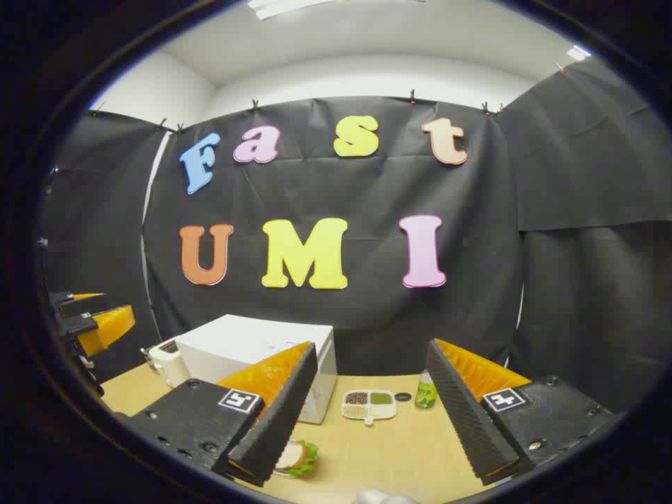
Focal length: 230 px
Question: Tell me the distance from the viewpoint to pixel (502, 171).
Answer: About 29.0 in

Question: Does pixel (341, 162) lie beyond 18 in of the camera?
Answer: Yes

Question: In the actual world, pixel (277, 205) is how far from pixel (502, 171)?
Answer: About 39.7 in

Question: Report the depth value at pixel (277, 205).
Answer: About 35.7 in

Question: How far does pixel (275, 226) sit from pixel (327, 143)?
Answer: About 18.3 in

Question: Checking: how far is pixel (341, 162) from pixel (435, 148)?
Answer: About 16.3 in

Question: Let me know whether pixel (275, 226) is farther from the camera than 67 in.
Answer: No

